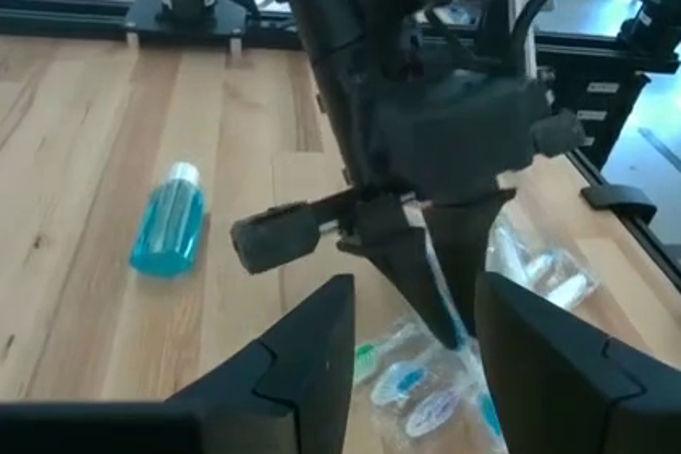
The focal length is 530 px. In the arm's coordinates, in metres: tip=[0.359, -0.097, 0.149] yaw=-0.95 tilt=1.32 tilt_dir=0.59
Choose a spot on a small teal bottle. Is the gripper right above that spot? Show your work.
Small teal bottle: at (169, 222)
Spot straight below the gripper: below the picture
Offset right in the picture ≈ -0.122 m
Offset up in the picture ≈ 0.178 m
Picture right, in the arm's axes = (cos(yaw), sin(yaw)) = (cos(-0.95), sin(-0.95)) = (0.582, -0.813)
Picture up, in the arm's axes = (-sin(yaw), cos(yaw)) = (0.813, 0.582)
Move = offset right × picture right + offset up × picture up = -0.122 × (0.582, -0.813) + 0.178 × (0.813, 0.582) = (0.074, 0.203) m
Target = tip + move = (0.359, -0.097) + (0.074, 0.203) = (0.433, 0.106) m
Distance to move = √(0.074² + 0.203²) = 0.216 m
Lined up (within 0.02 m)? 0.216 ≥ 0.02, so no
